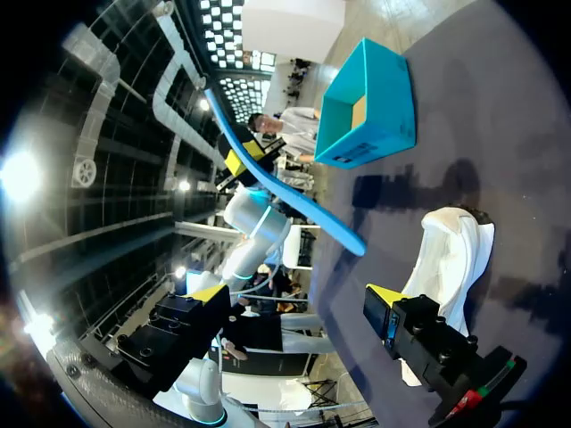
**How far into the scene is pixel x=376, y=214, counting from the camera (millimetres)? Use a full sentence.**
The depth of pixel x=376, y=214 is 478 mm.

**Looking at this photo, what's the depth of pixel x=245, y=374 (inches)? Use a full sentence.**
The distance from the camera to pixel x=245, y=374 is 87.3 in.

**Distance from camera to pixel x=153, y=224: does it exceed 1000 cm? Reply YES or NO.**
NO

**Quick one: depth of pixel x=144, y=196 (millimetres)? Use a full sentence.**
Pixel x=144, y=196 sits 3936 mm from the camera.

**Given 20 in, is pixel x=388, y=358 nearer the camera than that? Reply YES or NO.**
YES

